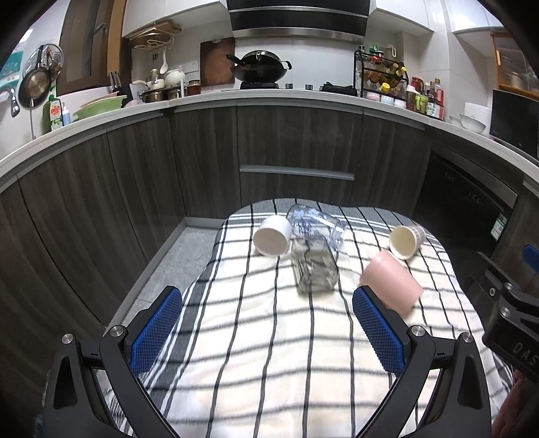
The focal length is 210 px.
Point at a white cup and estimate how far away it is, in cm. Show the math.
Location: (273, 236)
Opposite edges: (269, 256), (275, 214)
Apparent span = sqrt((275 - 269)**2 + (256 - 214)**2) = 42 px
Physical span ~ 8.3 cm
Distance from the camera = focal length * physical span / apparent span = 210 * 8.3 / 42 = 41.5 cm
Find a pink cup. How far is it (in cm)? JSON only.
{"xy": [392, 281], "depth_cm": 28.0}
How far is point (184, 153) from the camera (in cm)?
102.0
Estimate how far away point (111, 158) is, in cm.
58.8
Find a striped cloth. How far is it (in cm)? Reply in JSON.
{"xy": [270, 354], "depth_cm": 24.5}
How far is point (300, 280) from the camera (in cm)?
35.2
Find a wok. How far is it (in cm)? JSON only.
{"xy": [259, 67], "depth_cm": 85.6}
